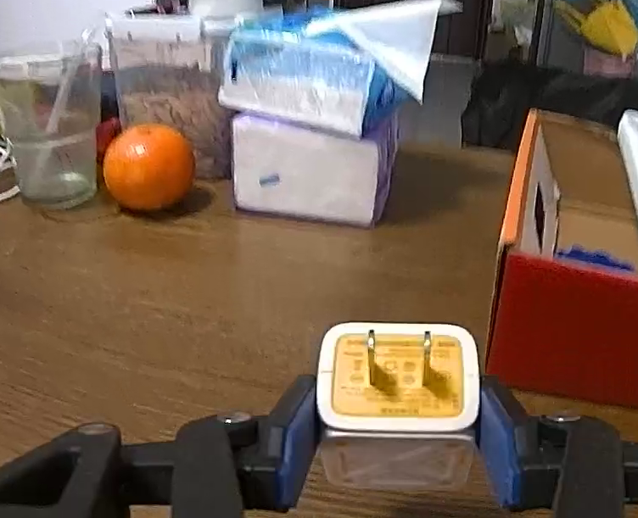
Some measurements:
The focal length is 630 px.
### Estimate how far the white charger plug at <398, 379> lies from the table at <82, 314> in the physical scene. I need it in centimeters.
24.7 cm

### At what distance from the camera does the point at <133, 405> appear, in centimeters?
26.9 cm

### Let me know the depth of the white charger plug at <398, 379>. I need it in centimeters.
12.8 cm

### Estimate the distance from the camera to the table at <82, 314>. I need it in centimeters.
32.8 cm

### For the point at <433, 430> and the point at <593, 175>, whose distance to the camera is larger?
The point at <593, 175>

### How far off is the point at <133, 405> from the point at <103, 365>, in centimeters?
3.4 cm

